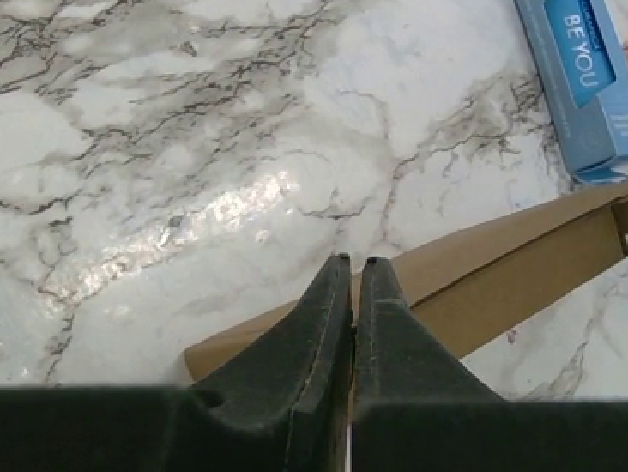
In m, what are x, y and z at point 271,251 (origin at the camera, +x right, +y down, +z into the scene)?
(-0.015, 0.005, 0.258)

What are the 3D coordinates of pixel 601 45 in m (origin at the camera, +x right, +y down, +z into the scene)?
(0.155, -0.103, 0.343)

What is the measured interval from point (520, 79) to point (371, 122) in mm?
106

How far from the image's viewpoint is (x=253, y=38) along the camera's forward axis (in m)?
0.28

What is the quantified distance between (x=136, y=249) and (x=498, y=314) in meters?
0.12

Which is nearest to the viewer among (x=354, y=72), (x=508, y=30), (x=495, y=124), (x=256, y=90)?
(x=256, y=90)

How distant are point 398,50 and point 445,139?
4.8 cm

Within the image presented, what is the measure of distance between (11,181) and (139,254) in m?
0.05

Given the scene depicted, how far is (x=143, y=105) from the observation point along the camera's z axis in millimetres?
250

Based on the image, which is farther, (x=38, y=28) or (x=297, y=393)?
(x=38, y=28)

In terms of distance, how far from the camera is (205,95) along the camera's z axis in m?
0.26

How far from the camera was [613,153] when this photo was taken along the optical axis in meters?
0.32

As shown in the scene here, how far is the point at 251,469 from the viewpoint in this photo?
47mm

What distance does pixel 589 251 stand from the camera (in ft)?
0.69

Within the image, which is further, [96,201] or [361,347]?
[96,201]

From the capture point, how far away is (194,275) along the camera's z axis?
24.2cm

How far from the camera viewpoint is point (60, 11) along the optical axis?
0.24 metres

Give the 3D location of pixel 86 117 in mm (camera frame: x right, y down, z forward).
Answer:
(-78, -41, 239)

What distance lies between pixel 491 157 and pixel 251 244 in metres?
0.14

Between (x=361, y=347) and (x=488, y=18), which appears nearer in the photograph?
(x=361, y=347)

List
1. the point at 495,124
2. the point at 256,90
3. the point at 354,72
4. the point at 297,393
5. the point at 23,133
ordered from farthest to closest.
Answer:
the point at 495,124, the point at 354,72, the point at 256,90, the point at 23,133, the point at 297,393

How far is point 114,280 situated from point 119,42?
8.9cm

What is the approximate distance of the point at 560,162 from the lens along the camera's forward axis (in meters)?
0.34
